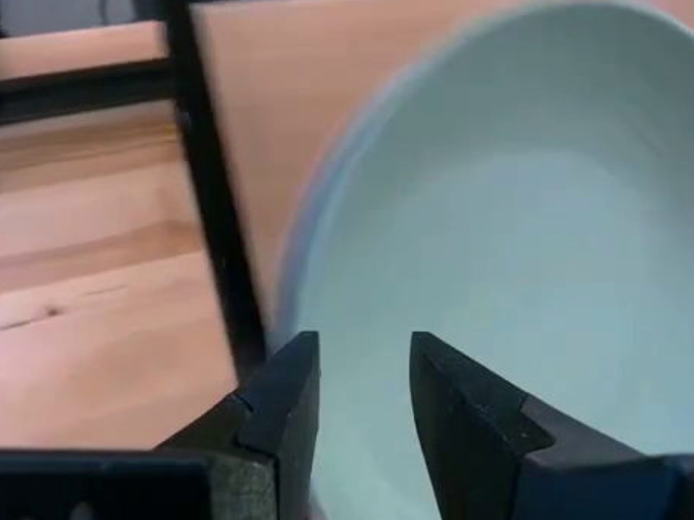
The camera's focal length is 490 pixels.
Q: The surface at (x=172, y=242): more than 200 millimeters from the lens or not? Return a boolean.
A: true
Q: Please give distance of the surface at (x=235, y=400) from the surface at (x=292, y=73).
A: 134 millimeters
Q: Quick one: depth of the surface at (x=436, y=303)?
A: 166 millimeters
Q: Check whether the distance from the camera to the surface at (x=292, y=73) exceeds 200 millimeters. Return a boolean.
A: false
